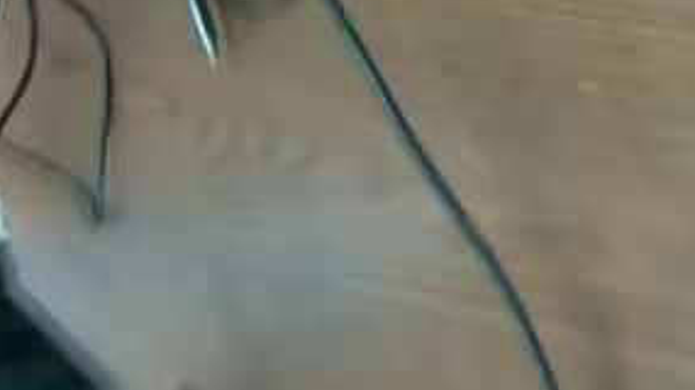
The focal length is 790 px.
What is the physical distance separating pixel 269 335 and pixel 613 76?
25.9 centimetres

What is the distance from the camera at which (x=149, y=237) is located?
51.4cm

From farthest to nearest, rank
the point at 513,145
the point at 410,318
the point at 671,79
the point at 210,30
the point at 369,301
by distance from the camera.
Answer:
1. the point at 210,30
2. the point at 369,301
3. the point at 410,318
4. the point at 513,145
5. the point at 671,79

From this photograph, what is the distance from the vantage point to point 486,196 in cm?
24.9

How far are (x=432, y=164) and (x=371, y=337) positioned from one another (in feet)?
0.306

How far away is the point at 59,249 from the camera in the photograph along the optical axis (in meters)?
0.697

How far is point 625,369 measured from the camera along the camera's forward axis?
0.217 m

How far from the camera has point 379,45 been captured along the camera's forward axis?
27.6cm

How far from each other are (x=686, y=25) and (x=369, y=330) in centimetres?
19.2

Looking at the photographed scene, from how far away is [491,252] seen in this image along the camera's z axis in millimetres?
253

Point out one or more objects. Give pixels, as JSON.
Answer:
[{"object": "long cable", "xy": [457, 210]}]

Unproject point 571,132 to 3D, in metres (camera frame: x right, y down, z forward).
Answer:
(0.062, -0.017, 0.213)

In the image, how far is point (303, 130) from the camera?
1.083 feet

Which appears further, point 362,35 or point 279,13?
point 279,13

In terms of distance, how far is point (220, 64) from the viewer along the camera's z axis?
376 mm

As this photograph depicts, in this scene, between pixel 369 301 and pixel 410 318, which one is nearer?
pixel 410 318

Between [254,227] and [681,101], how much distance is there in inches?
9.68

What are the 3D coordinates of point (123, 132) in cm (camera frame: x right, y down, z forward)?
(-13.0, -3.7, 50.3)
